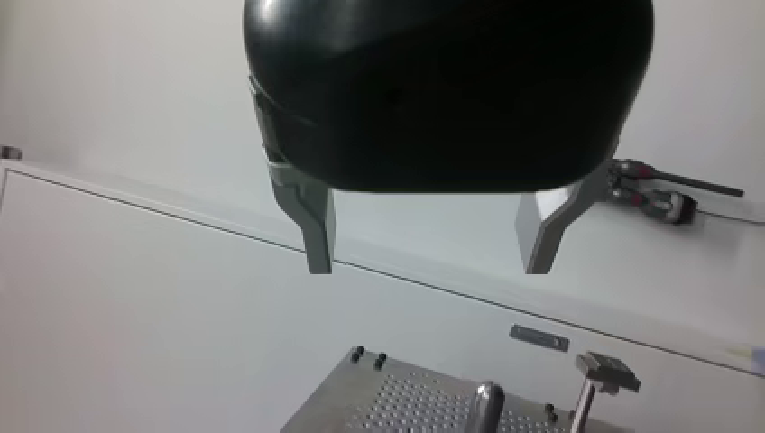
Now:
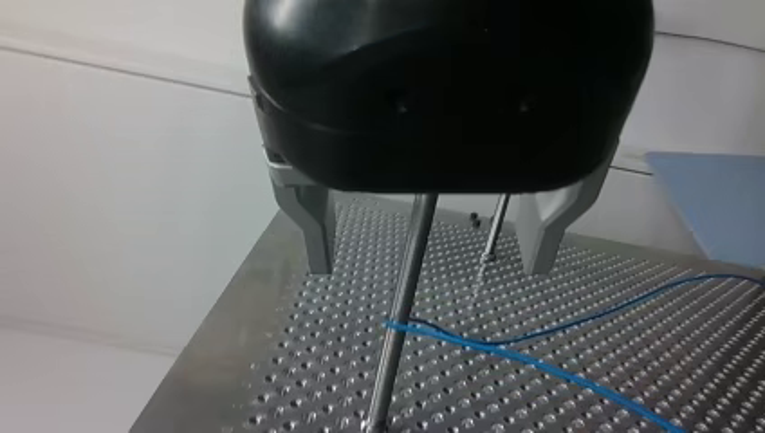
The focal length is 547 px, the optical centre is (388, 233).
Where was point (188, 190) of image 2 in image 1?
[248, 342]
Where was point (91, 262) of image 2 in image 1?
[140, 408]
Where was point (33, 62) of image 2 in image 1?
[130, 209]
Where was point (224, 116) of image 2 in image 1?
[295, 272]
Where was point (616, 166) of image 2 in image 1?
[717, 363]
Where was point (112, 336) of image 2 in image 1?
out of view
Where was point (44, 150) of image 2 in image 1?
[122, 291]
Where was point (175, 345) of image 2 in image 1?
out of view
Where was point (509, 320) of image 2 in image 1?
out of view
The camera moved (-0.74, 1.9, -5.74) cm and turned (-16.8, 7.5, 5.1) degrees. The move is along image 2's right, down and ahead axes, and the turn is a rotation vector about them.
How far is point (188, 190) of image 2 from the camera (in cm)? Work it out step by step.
In image 1: (248, 342)
Lens distortion: small
Corrected for the turn = (248, 342) rotated by (16.8, -7.5, -5.1) degrees = (175, 197)
Parallax in x = 175 - 188 = -13 px
Pixels from centre = 175 - 388 = -213 px
Depth = (focal length * move right - pixels from centre * move ahead) / parallax = (547 * (-0.74) - (-213) * (-5.74)) / (-13) = (-404.78 - 1222.62) / (-13) = -1627.4 / (-13) = 125.2 cm
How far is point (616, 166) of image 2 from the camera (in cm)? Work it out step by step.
In image 1: (717, 363)
Lens distortion: small
Corrected for the turn = (717, 363) rotated by (16.8, -7.5, -5.1) degrees = (624, 173)
Parallax in x = 624 - 616 = 8 px, too small to triangulate
Depth by eye ≈ 121.6 cm
